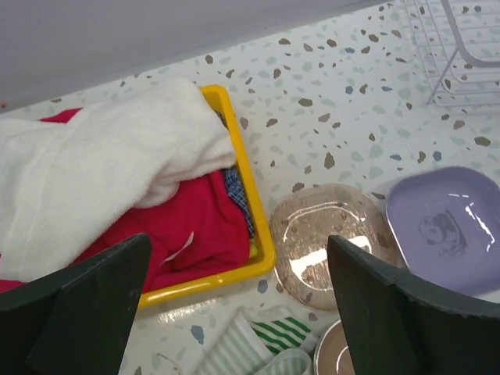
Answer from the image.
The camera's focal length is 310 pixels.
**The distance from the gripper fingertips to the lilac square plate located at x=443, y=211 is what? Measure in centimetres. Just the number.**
33.9

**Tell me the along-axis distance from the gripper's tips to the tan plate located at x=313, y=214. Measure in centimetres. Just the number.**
15.4

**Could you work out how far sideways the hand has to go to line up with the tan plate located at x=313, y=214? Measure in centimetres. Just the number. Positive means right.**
8.4

